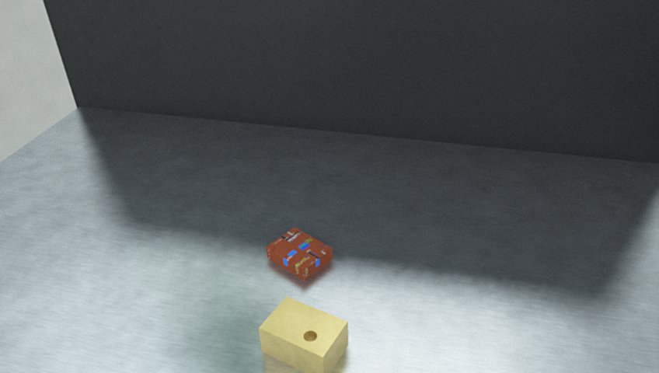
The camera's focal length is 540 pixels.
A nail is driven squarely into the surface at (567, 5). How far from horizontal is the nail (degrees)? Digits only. 0
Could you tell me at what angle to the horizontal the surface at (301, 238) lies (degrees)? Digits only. 0
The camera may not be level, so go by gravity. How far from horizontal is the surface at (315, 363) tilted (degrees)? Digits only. 90
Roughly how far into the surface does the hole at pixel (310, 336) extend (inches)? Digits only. 0.5
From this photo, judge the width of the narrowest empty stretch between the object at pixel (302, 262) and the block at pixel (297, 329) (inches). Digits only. 3.8
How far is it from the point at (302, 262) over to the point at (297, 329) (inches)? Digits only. 7.5
